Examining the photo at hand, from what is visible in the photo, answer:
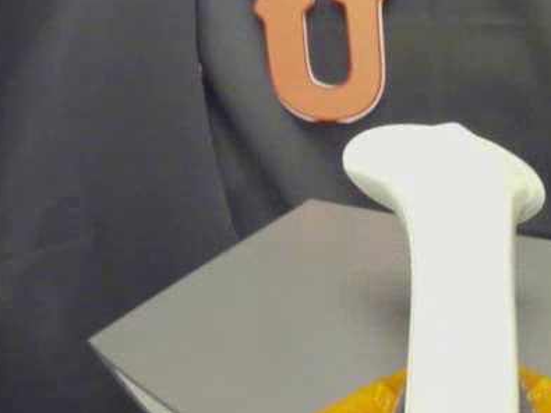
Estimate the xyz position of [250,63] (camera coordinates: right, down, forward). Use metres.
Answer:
(-0.072, -0.331, 0.902)

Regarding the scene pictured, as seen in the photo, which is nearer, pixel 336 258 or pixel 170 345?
pixel 170 345

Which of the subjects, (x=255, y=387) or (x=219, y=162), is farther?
(x=219, y=162)

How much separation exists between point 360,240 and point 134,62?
0.718 metres

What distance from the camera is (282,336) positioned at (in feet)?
1.063

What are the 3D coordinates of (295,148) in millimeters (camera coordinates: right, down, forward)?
(37, -131, 902)

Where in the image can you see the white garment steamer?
[455,311]

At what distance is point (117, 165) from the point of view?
0.924 meters

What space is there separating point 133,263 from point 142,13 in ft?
1.979

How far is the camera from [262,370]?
0.293m

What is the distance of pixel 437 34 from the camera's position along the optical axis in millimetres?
609

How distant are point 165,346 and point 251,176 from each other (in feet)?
2.339

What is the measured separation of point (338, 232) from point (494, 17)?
0.421m

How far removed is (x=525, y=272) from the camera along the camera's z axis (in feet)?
1.106

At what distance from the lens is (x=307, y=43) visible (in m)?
0.789

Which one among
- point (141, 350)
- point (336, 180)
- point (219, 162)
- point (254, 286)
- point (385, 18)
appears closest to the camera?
point (141, 350)

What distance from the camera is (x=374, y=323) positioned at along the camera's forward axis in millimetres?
316

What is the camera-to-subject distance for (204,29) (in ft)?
3.063
